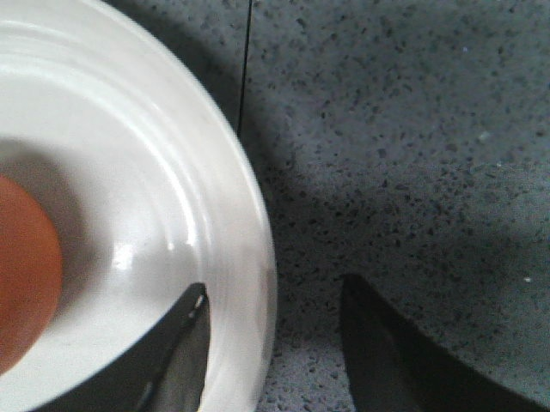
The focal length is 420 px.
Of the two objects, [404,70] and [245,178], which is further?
[404,70]

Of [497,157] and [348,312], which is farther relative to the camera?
[497,157]

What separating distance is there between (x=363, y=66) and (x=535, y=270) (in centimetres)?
9.9

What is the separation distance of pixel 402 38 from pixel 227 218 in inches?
3.55

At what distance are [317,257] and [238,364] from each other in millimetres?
47

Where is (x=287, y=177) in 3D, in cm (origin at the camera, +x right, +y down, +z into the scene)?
(0.6, -0.7, 15.7)

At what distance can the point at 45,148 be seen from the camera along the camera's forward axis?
0.514ft

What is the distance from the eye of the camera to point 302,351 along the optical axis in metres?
0.16

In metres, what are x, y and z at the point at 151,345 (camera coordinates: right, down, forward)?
(-0.023, 0.029, 0.081)

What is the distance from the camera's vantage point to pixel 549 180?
156 millimetres

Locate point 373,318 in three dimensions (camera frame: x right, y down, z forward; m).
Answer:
(0.021, 0.026, 0.089)

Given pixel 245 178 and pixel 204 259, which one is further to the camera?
pixel 204 259

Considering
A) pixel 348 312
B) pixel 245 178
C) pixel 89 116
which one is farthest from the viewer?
pixel 89 116

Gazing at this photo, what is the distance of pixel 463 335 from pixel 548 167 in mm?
69

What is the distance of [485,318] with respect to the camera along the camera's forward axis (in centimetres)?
15.9

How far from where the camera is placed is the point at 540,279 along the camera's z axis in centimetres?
15.8

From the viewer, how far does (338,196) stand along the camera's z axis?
157 mm

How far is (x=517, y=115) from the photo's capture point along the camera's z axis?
15.5 centimetres

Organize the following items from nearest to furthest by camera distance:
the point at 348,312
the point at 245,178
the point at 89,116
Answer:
the point at 348,312 < the point at 245,178 < the point at 89,116

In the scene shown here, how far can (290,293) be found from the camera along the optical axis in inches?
6.32

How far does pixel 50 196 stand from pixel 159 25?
0.07 meters

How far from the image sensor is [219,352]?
15.0 centimetres

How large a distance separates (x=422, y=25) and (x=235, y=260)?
10.7cm
